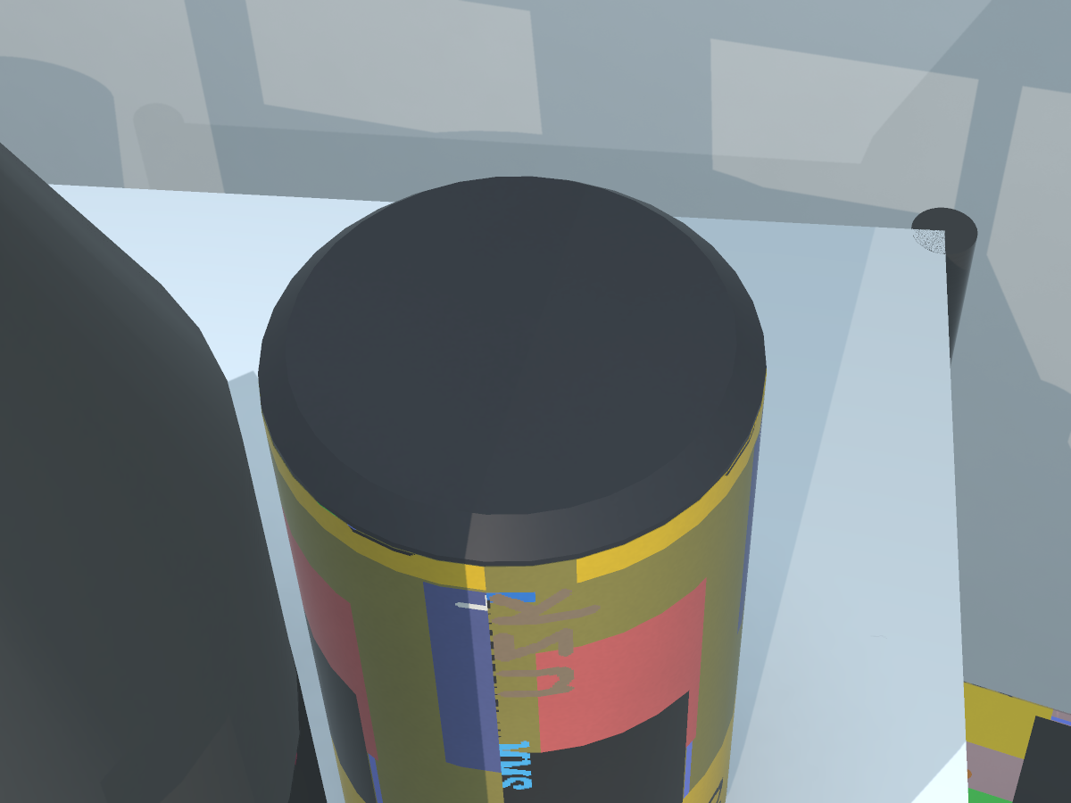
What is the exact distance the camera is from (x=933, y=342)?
0.411 meters

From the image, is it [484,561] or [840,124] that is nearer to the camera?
[484,561]

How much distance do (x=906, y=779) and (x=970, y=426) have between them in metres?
0.648

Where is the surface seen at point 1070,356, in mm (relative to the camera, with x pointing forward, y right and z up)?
(913, 248, 21)

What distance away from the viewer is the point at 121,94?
1.032 metres

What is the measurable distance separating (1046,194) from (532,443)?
651 mm

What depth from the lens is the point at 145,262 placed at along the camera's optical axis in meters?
0.433

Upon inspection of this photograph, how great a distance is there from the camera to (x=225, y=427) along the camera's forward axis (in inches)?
6.23

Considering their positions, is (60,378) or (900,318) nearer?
(60,378)

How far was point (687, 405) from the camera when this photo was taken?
0.244m

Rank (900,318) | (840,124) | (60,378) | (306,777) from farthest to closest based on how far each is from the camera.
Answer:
(840,124) > (900,318) > (306,777) > (60,378)

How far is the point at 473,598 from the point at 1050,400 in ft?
2.438

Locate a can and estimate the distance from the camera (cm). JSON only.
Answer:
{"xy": [519, 493], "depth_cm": 23.6}

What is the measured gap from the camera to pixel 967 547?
3.432 feet

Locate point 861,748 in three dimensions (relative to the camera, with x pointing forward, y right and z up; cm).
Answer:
(35.1, 5.8, -6.2)

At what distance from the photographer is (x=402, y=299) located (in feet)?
0.844

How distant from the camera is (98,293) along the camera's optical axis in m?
0.146

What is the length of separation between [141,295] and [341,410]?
3.55 inches
